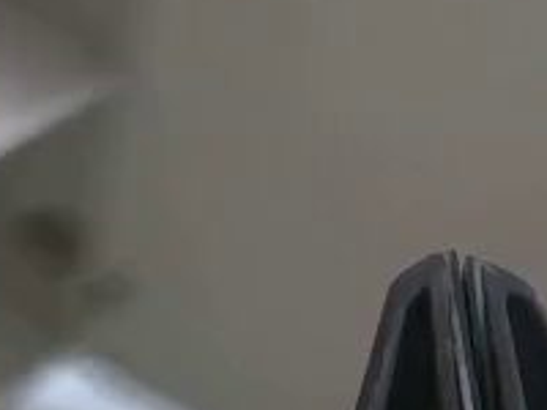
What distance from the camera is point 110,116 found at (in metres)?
0.616

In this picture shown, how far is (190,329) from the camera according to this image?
0.700 m

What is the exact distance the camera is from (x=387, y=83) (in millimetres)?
521

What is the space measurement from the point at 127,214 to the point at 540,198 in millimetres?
293

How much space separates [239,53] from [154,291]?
8.61 inches

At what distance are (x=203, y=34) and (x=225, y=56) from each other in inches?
0.68

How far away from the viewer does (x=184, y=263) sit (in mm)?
663

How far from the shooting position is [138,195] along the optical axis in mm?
643

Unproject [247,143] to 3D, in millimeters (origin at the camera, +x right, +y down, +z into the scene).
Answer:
(-14, -38, 582)

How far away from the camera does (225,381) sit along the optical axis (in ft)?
2.356

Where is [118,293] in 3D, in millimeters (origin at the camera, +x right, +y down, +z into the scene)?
(-117, 70, 705)

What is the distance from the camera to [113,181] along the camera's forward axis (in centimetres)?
64.5

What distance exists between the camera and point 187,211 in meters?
0.633

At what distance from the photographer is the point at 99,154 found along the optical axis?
2.093ft

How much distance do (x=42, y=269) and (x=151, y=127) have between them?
0.195m

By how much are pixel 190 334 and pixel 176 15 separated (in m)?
0.258

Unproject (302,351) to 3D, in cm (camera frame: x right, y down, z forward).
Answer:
(2.2, 11.0, 66.7)

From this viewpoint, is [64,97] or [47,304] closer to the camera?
[64,97]

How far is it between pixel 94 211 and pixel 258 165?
14.8cm

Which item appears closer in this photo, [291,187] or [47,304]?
[291,187]

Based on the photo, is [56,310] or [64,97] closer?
[64,97]
